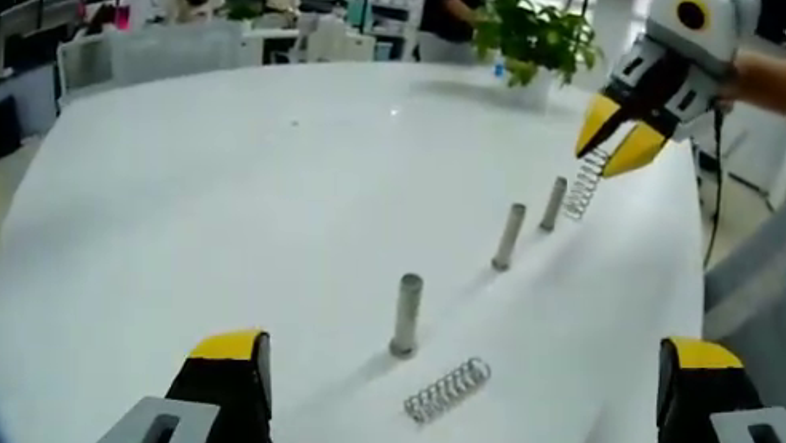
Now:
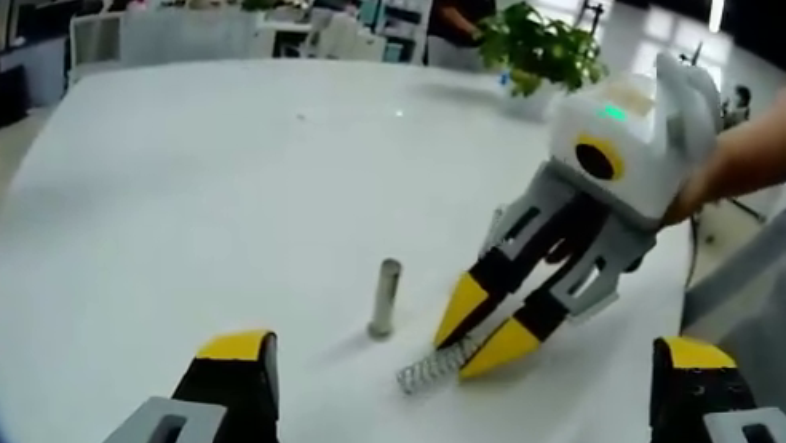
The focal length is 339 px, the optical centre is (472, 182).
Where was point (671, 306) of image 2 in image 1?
[692, 291]
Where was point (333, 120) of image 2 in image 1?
[329, 125]
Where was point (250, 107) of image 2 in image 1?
[243, 119]
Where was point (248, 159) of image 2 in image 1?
[245, 172]
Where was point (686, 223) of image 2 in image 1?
[697, 204]
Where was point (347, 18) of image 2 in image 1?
[334, 20]
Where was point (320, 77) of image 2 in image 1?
[313, 81]
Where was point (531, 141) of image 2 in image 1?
[535, 132]
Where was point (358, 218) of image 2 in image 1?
[366, 226]
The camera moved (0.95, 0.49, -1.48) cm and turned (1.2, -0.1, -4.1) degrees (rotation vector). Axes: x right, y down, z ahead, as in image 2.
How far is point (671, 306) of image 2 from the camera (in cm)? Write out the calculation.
Match in image 1: (692, 291)
Lens distortion: too large to triangulate
Depth by eye ≈ 29.8 cm
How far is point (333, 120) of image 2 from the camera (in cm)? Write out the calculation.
Match in image 1: (329, 125)
Lens distortion: too large to triangulate
Depth by eye ≈ 53.2 cm
